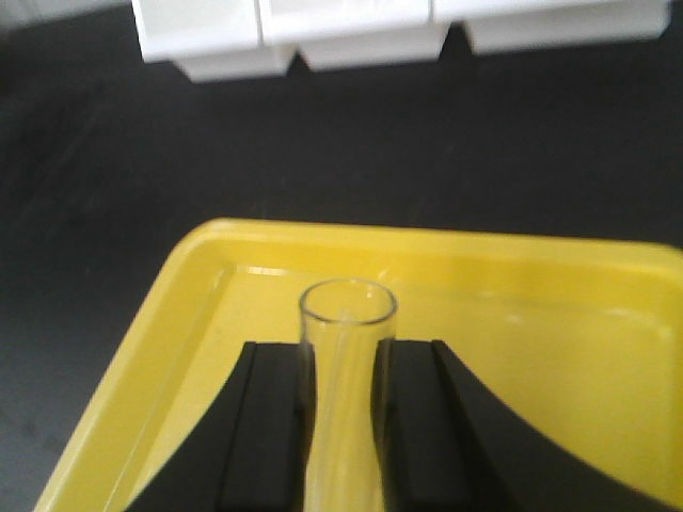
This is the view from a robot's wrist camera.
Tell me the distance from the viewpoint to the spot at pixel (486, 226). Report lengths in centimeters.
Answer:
32 centimeters
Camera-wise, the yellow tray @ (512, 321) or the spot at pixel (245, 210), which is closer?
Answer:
the yellow tray @ (512, 321)
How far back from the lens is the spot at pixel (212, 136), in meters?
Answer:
0.51 meters
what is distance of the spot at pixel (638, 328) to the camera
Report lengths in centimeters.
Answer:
25 centimeters
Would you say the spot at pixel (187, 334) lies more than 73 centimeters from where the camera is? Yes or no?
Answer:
no
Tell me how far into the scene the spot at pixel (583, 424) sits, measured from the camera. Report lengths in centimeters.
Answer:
24 centimeters
